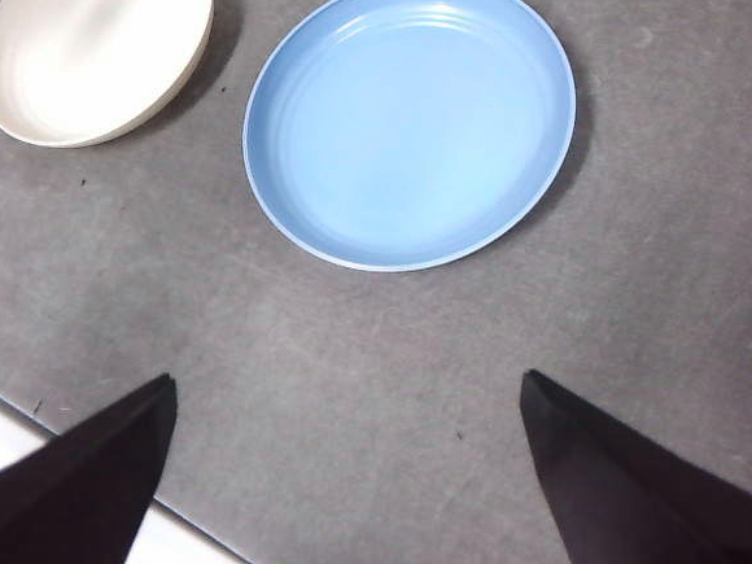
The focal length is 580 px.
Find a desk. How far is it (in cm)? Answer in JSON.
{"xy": [352, 329], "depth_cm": 34.3}
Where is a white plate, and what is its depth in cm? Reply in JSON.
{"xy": [92, 39], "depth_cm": 46.1}
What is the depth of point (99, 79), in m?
0.444
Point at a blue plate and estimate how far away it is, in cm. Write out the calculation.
Position in the image: (411, 116)
Edges: (244, 122), (575, 122)
Apparent size = 575 - 244 = 331 px
Physical size ≈ 19.9 cm
Depth = focal length * physical size / apparent size = 580 * 19.9 / 331 = 34.9 cm
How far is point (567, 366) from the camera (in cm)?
30.7
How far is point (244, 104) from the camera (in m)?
0.413
